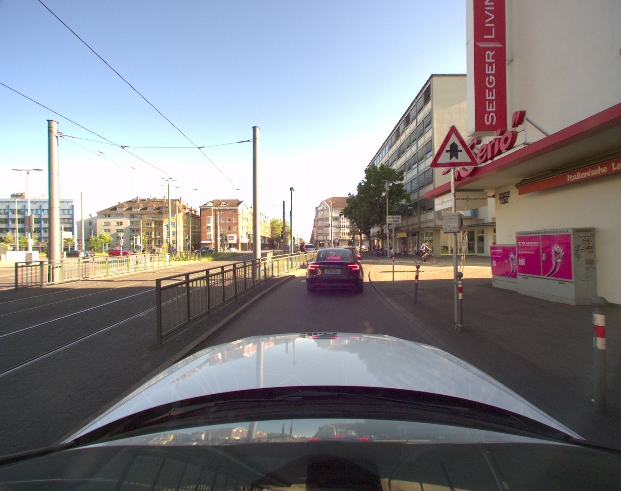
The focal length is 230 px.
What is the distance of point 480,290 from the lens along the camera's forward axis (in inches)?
276

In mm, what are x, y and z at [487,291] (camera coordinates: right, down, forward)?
(5106, 1376, 6871)

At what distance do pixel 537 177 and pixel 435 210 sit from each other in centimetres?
334

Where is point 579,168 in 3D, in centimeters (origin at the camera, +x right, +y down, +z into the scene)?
(586, -164, 515)

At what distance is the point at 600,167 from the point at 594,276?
2344 millimetres

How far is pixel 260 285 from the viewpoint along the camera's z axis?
816 cm

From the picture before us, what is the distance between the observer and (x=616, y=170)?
4.52 meters

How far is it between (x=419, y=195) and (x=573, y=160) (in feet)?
82.2

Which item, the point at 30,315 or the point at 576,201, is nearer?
the point at 30,315

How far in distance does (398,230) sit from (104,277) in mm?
34253

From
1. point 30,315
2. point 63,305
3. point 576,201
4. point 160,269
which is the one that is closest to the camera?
point 30,315

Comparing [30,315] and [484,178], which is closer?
[30,315]

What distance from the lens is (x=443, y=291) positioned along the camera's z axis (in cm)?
705

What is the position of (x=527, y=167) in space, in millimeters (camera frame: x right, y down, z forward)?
(5414, -1909, 5902)

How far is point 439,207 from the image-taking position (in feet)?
29.3

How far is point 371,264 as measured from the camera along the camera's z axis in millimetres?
17607

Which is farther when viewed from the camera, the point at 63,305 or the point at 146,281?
the point at 146,281

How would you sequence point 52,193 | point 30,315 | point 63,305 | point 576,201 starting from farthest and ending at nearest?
point 52,193 > point 63,305 > point 576,201 > point 30,315

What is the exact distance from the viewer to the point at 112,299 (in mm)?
6439

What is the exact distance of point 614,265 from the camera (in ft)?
16.0

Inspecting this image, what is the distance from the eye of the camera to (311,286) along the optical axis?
7.15 m

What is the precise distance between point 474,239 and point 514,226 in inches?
843

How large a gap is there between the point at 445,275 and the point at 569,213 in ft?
17.6
